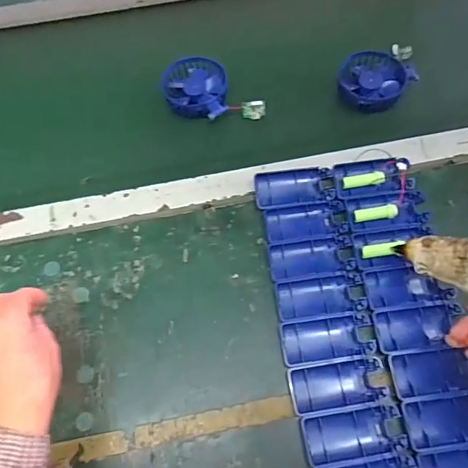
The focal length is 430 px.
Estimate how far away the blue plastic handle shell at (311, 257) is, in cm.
48.7
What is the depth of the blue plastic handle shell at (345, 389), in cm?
43.0
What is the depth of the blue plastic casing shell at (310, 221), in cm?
50.4
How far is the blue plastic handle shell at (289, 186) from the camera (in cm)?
52.3
